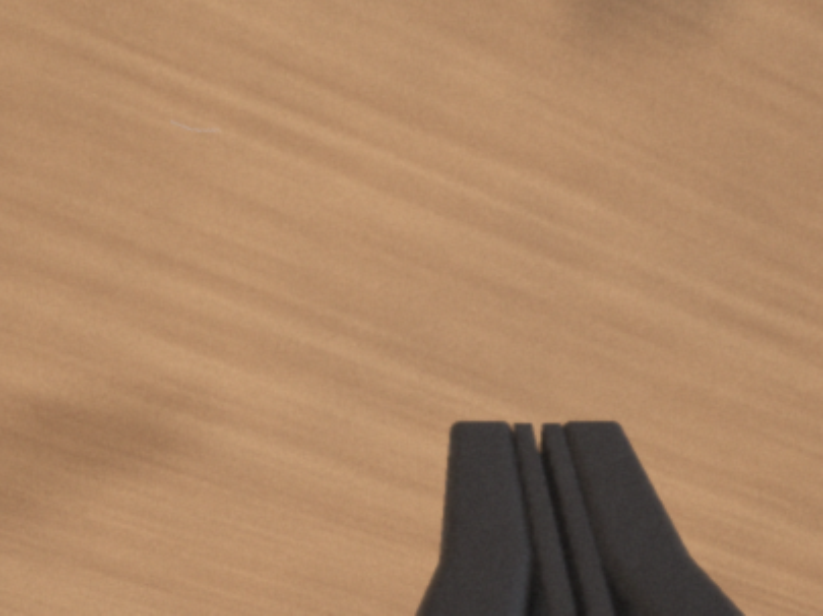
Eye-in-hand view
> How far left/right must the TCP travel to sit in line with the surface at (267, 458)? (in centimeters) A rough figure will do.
4cm left.
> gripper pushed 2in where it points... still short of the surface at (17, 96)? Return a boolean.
False
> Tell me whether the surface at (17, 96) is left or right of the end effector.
Left.
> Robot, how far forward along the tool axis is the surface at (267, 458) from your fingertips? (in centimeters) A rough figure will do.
4cm.
